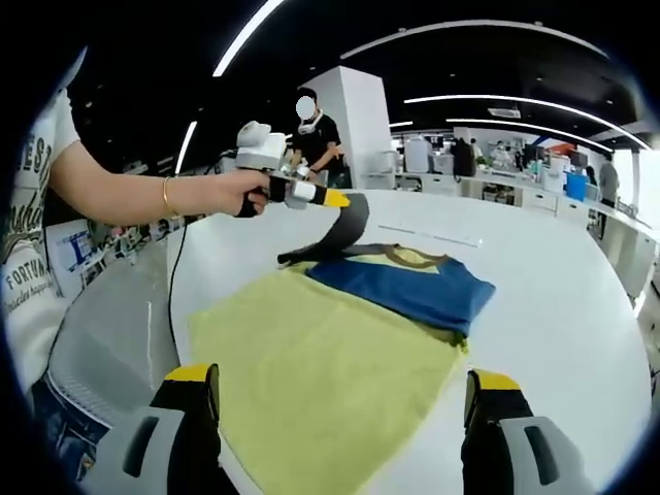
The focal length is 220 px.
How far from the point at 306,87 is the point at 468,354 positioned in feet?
12.182

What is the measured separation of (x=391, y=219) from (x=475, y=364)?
0.556 metres

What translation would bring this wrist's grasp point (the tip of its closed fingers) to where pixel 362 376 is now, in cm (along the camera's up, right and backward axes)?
(-5.5, 1.2, -7.4)

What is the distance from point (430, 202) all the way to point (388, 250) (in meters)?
0.536

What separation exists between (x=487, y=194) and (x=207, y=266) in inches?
194.01

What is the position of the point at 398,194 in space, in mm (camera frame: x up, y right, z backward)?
(381, 305, -1056)

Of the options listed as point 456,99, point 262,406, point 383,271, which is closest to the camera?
point 262,406

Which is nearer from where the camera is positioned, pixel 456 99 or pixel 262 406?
pixel 262 406

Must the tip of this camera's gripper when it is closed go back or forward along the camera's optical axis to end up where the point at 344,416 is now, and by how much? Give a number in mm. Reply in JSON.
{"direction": "forward", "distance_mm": 36}

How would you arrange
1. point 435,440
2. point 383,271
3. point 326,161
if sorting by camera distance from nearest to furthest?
1. point 435,440
2. point 383,271
3. point 326,161

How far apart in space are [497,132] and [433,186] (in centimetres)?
462.4

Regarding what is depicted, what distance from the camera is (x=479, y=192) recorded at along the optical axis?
11.999 feet

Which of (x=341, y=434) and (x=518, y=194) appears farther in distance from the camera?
(x=518, y=194)

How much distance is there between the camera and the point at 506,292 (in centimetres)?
27.3

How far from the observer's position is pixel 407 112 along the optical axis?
4709mm

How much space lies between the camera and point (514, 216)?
612 millimetres

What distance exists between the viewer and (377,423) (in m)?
0.153

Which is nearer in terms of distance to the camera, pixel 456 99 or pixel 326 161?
pixel 326 161

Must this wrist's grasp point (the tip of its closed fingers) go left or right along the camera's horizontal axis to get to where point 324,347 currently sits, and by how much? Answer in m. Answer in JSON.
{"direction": "left", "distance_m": 0.029}

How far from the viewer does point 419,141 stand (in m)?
2.052

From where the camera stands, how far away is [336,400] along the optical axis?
7.09 inches

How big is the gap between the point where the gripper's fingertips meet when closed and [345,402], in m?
0.086

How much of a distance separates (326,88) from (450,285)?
3249 millimetres

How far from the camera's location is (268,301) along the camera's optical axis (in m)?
0.346

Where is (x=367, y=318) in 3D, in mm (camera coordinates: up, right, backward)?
(-66, 37, -281)

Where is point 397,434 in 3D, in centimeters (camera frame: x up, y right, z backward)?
(-13.9, 4.8, -13.9)

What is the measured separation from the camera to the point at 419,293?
0.304m
